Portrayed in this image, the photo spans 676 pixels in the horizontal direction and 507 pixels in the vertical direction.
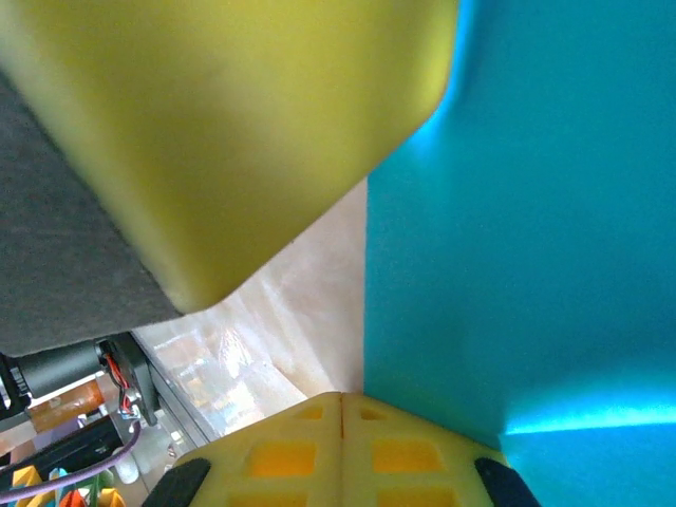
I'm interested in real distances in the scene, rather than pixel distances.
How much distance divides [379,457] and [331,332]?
0.029m

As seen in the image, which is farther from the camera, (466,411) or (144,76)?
(466,411)

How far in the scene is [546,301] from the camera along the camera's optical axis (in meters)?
0.051

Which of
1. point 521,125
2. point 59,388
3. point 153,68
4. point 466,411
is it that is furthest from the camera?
point 59,388

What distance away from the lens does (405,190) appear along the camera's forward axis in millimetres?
62

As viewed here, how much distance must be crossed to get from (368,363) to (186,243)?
5.7 cm

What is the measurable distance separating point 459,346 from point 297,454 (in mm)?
33

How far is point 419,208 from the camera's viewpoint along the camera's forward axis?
6.1 centimetres

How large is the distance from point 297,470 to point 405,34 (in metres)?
0.069

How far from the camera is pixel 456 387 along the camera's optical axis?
68 mm

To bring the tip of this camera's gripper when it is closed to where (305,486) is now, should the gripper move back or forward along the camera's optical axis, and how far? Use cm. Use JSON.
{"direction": "back", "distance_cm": 3.6}

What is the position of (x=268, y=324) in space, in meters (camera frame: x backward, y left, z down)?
(-0.114, 0.019, 0.018)

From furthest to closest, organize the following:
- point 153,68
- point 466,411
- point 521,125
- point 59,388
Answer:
point 59,388
point 466,411
point 521,125
point 153,68

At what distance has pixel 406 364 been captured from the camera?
7.6 cm

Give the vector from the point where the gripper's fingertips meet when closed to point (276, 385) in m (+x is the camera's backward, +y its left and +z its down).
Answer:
(-0.031, 0.019, 0.003)

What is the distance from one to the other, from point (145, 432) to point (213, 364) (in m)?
0.302

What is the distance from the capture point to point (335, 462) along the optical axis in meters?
0.063

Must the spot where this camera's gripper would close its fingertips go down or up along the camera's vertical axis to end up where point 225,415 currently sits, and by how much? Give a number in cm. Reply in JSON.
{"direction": "down", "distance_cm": 3.2}

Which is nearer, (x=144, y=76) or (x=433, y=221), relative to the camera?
(x=144, y=76)

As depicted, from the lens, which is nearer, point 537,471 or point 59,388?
point 537,471

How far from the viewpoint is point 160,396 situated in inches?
11.45

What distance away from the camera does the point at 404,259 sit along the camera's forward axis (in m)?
0.068

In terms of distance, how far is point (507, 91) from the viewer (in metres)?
0.046

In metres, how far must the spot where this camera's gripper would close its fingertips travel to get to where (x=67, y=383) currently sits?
0.324

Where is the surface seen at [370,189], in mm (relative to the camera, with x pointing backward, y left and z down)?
(-68, -5, -11)

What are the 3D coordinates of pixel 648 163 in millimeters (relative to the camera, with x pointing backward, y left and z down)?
(-39, -29, -9)

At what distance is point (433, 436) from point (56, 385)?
13.61 inches
